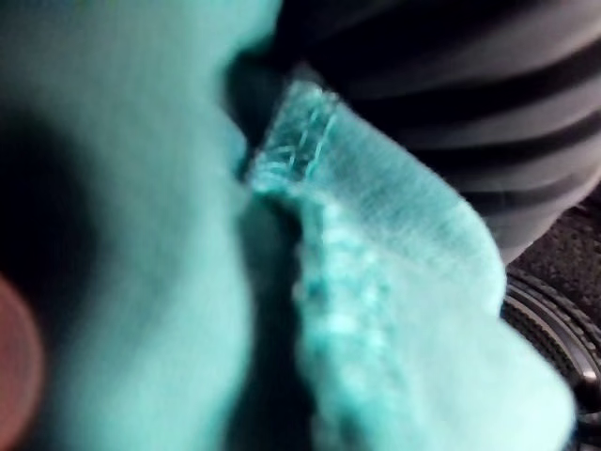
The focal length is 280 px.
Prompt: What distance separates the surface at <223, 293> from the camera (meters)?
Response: 0.038

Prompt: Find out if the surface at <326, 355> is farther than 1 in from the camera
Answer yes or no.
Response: yes

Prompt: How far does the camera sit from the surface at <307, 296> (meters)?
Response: 0.042

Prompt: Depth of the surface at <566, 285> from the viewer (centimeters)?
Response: 51.3

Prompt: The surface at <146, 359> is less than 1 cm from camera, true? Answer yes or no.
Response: no

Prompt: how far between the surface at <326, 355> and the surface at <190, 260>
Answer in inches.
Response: 0.9

